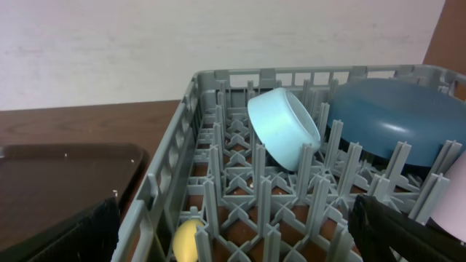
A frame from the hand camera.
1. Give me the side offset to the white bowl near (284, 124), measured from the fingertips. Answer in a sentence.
The lateral move that lines the hand up with the white bowl near (284, 124) is 2.5in right.
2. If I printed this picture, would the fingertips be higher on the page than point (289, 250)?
Yes.
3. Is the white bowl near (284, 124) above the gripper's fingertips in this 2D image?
Yes.
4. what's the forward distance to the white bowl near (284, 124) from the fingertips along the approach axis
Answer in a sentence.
Projected onto the approach axis, the distance from the fingertips to the white bowl near (284, 124) comes to 7.4in.
